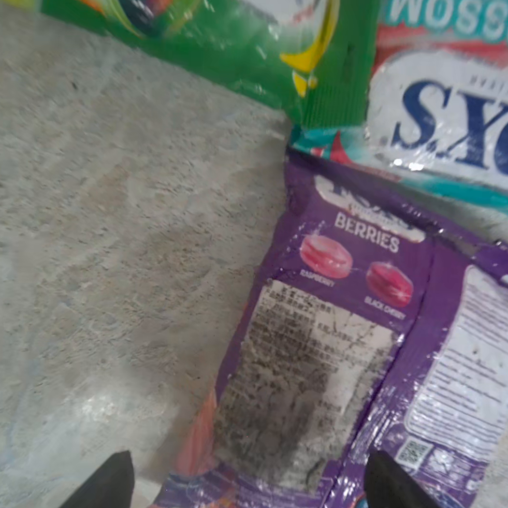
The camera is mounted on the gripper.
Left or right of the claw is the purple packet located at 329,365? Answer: Right
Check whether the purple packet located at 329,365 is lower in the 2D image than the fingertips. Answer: No
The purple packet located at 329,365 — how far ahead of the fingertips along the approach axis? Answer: 1.9 centimetres
